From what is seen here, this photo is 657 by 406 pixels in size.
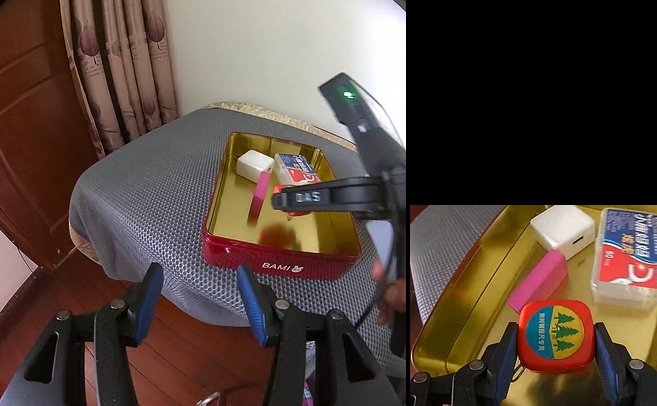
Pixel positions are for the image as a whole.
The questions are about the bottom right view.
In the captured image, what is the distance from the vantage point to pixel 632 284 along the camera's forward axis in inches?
5.04

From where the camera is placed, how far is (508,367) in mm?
91

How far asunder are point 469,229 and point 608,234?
0.650ft

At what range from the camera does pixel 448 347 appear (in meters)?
0.17

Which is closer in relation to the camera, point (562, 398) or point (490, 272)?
point (562, 398)

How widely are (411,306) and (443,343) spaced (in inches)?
46.14

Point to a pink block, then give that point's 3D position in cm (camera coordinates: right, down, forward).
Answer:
(539, 282), at (0.5, -1.8, 15.1)

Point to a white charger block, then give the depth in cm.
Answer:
(562, 229), 16.6 cm

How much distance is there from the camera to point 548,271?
15.4 centimetres

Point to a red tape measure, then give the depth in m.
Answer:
(556, 336), 0.105 m

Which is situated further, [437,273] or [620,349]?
[437,273]

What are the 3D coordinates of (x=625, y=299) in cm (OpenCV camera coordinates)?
(7.2, -0.3, 14.2)

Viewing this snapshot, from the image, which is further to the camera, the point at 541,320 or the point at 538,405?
the point at 538,405

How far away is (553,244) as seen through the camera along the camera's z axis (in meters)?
0.16

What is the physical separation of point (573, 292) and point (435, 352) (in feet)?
0.45

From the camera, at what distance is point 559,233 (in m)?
0.17

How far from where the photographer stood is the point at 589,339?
102 millimetres

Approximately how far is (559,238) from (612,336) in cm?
9.6

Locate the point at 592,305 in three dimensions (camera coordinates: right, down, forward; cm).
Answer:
(5.1, 0.1, 16.5)

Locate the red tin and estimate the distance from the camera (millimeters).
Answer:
[455, 315], 169 millimeters

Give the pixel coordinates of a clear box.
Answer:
[629,259]

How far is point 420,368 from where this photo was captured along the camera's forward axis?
13.4 centimetres
